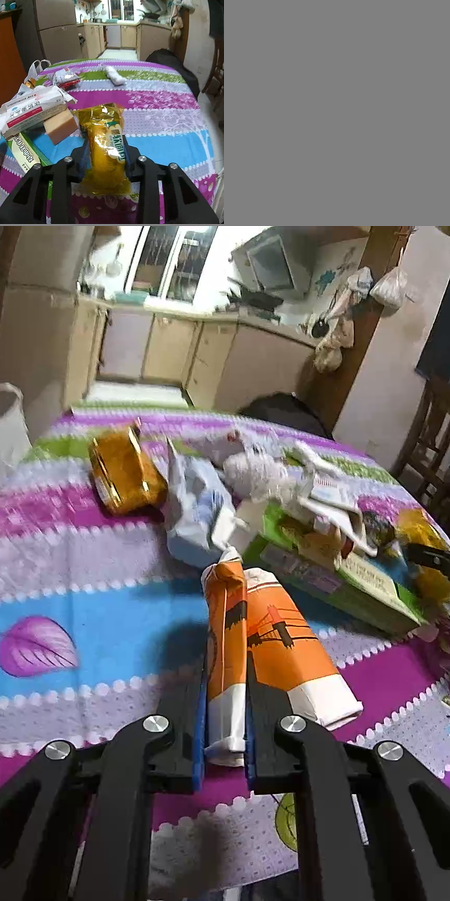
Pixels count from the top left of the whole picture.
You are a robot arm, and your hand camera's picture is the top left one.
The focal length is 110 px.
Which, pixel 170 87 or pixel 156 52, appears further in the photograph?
pixel 156 52

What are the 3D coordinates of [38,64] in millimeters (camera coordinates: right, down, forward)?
(-521, -347, 569)

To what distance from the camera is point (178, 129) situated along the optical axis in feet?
0.53

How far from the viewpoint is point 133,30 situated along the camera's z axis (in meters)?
2.15

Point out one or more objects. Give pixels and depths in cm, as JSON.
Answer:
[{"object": "tan block", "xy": [60, 127], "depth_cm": 14.4}, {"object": "white roll", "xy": [115, 75], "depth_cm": 25.5}, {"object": "yellow snack packet", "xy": [106, 142], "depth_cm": 9.6}]

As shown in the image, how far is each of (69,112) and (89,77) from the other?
0.17m

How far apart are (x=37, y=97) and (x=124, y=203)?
0.643ft

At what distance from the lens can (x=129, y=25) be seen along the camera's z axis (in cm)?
205.2

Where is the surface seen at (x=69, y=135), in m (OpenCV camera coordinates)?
(-0.069, 0.037, 0.159)

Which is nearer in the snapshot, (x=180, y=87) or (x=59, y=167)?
(x=59, y=167)

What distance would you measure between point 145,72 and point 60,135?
0.984 ft

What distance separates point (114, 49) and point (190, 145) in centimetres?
302.5

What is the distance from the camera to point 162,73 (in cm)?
31.6

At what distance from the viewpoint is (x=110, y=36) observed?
7.814 ft

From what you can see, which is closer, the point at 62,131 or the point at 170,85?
the point at 62,131

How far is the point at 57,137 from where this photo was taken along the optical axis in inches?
5.65

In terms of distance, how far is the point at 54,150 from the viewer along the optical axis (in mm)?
139

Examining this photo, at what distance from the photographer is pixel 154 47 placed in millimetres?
1217
